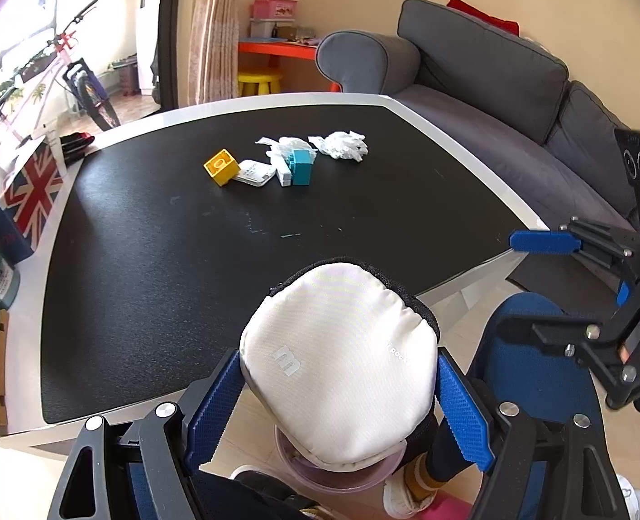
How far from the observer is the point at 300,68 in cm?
147.8

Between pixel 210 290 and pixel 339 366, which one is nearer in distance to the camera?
pixel 339 366

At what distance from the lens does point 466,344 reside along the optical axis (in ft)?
2.346

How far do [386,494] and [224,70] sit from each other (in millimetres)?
1734

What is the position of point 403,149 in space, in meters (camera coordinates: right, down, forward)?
(0.138, -0.191, 0.433)

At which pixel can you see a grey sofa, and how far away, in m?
(492,101), 0.882 m

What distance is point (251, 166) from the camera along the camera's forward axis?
321 millimetres

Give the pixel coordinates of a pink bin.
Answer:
(334, 477)

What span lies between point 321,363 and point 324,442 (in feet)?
0.103

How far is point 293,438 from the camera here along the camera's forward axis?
8.9 centimetres

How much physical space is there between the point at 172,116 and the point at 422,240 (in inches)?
19.96

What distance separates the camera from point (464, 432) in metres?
0.068

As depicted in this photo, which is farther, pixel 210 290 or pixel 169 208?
pixel 169 208

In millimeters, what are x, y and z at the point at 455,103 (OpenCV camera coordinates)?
(507, -620, 865)

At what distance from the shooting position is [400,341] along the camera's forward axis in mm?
106

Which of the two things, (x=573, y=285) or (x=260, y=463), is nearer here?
(x=260, y=463)

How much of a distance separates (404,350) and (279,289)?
58mm

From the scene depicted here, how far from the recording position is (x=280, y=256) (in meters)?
0.249

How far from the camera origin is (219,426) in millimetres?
79
